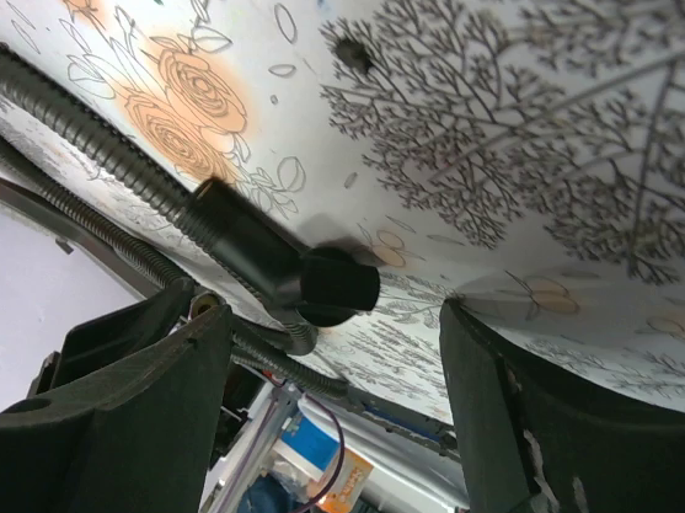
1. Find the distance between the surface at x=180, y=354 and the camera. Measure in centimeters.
10.0 centimeters
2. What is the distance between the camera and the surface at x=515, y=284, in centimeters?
11.6 centimeters
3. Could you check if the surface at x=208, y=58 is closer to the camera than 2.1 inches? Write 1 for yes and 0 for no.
0
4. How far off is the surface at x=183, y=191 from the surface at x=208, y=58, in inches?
3.7 inches
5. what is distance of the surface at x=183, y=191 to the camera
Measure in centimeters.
19.1 centimeters
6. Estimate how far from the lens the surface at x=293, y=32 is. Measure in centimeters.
8.4 centimeters
